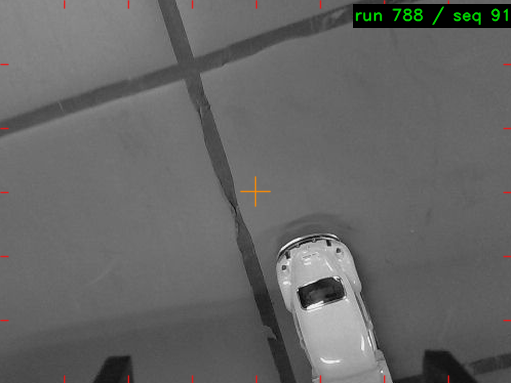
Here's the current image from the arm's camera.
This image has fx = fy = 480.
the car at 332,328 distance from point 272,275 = 2.2 in.
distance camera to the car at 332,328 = 10.7 in.
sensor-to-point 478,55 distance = 10.9 in.
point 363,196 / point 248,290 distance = 3.8 in.
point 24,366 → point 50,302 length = 2.1 in.
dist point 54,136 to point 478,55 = 10.2 in.
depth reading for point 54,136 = 11.8 in.
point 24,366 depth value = 13.1 in.
